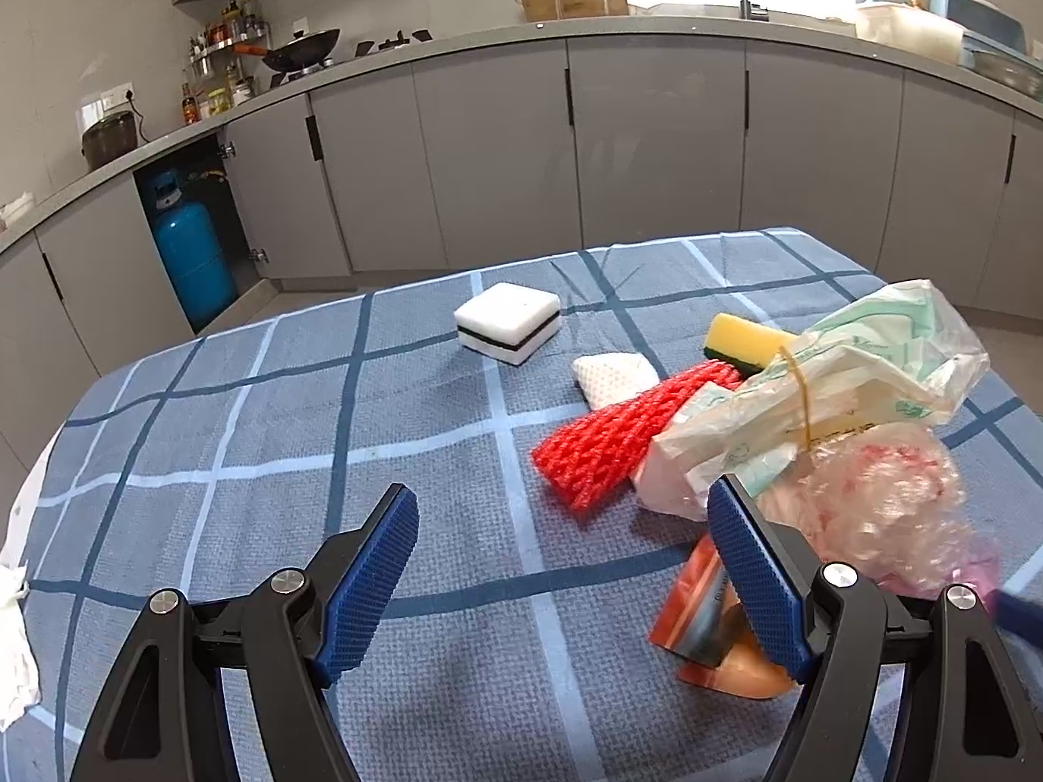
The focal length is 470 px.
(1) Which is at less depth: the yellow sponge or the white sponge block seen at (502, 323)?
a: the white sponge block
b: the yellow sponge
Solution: b
